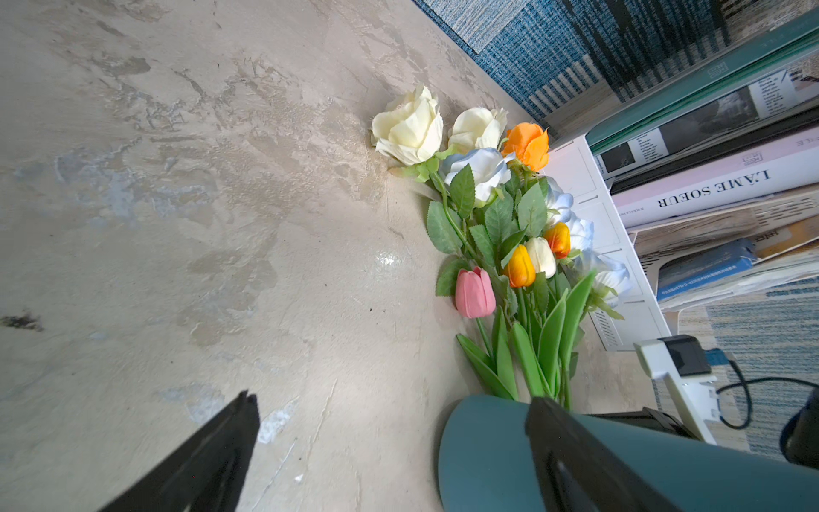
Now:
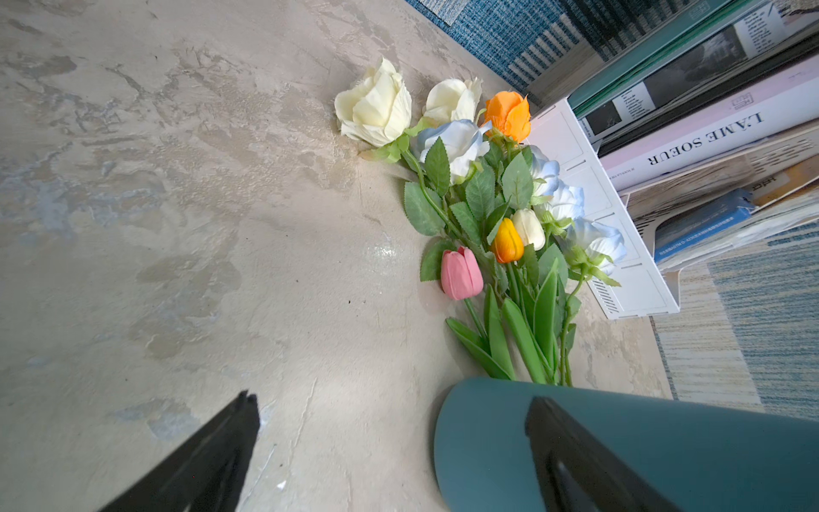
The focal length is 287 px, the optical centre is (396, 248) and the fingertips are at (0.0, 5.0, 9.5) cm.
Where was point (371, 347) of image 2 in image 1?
[387, 355]
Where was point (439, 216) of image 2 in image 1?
[458, 236]
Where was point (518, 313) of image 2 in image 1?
[525, 337]
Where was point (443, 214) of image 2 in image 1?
[461, 234]
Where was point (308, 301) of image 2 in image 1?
[334, 305]
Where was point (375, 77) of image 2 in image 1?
[415, 103]
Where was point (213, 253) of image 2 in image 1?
[254, 251]
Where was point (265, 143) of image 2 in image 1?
[306, 152]
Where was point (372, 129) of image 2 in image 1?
[406, 150]
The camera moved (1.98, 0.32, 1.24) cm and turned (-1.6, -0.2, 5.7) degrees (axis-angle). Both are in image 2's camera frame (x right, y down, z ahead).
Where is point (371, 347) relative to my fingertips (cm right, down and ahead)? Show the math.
Same point in image 1: (387, 355)
Lens distortion: small
With the camera's turn undone = (387, 355) rotated by (1.6, 0.2, -5.7) degrees = (398, 346)
Shift in x = 398 - 371 = 27 px
Pixels from centre = 398 - 396 = 2 px
Depth = (focal length * move right - pixels from centre * move ahead) / shift = (287 * 1.98 - 2 * 1.24) / 27 = (568.26 - 2.48) / 27 = 565.78 / 27 = 21.0 cm
Right of the camera: about -1.8 cm
Down from the camera: about 6.8 cm
From the fingertips = (right, down, depth) - fingertips = (-1.8, 6.8, 21.0) - (0.0, 5.0, 9.5) = (-1.8, 1.8, 11.5) cm
Between the fingers? no
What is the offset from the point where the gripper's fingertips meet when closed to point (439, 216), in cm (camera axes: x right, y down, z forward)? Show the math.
Same point in image 1: (458, 236)
Lens distortion: small
With the camera's turn undone = (458, 236) rotated by (1.6, 0.2, -5.7) degrees = (457, 222)
Shift in x = 457 - 439 = 18 px
Pixels from centre = 457 - 396 = 61 px
Depth = (focal length * move right - pixels from centre * move ahead) / shift = (287 * 1.98 - 61 * 1.24) / 18 = (568.26 - 75.64) / 18 = 492.62 / 18 = 27.4 cm
Right of the camera = (x - centre x) * depth / focal length = (439 - 396) * 27.4 / 287 = 4.1 cm
Down from the camera = (y - centre y) * depth / focal length = (216 - 248) * 27.4 / 287 = -3.1 cm
From the fingertips = (right, down, depth) - fingertips = (4.1, -3.1, 27.4) - (0.0, 5.0, 9.5) = (4.1, -8.1, 17.9) cm
Between the fingers? no
